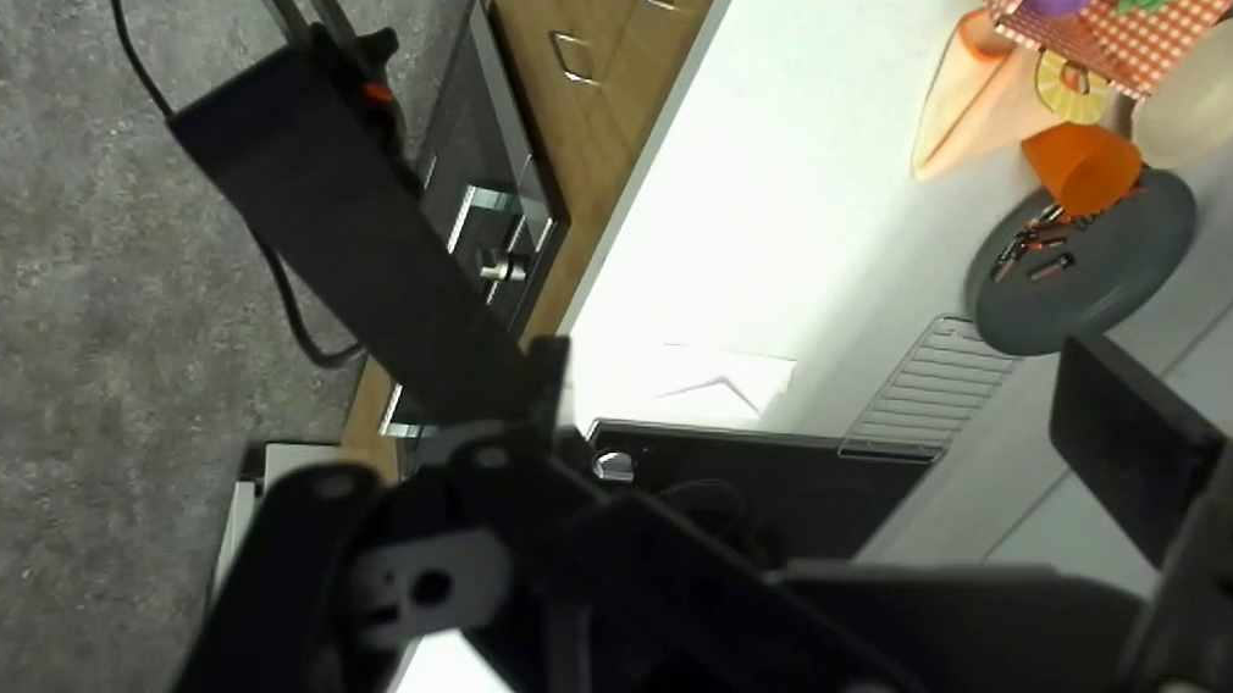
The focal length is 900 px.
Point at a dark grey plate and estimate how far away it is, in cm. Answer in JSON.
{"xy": [1150, 259], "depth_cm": 88.0}
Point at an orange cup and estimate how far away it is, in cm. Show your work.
Position in the image: (1083, 170)
Opposite edges: (1066, 122), (1108, 207)
Apparent span = √((1108 − 1066)² + (207 − 122)²) = 95 px
Actual span ≈ 8.1 cm
Depth = focal length × actual span / apparent span = 900 × 8.1 / 95 = 76.7 cm
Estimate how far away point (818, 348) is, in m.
0.916
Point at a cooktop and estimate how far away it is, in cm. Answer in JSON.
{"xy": [753, 478], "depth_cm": 101.4}
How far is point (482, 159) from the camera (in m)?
1.203
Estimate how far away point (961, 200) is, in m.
0.833
